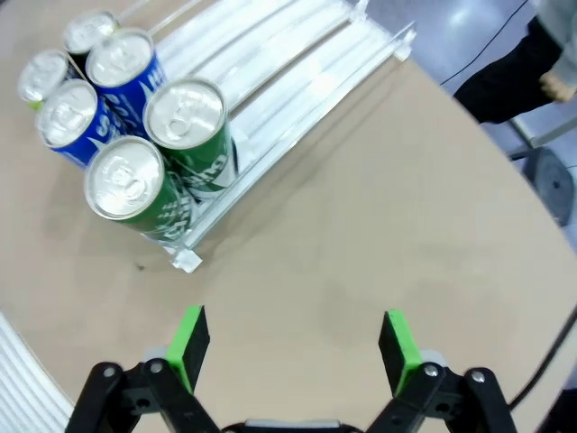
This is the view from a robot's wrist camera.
depth at the green cans near (127, 185) (cm): 17.5
the point at (468, 269) depth (cm): 33.4
the point at (407, 213)/the point at (127, 391) farther from lens: point at (407, 213)
the point at (105, 248) → the green cans near (127, 185) length (cm): 16.8
